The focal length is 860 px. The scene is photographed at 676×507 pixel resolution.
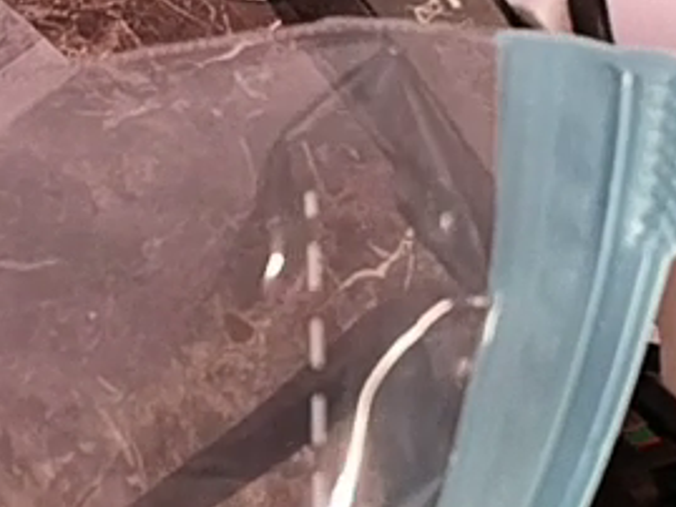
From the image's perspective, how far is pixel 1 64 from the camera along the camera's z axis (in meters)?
0.386

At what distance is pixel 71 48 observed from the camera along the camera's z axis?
1.402 ft

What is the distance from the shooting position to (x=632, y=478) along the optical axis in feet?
0.376

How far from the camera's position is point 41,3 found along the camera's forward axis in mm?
431
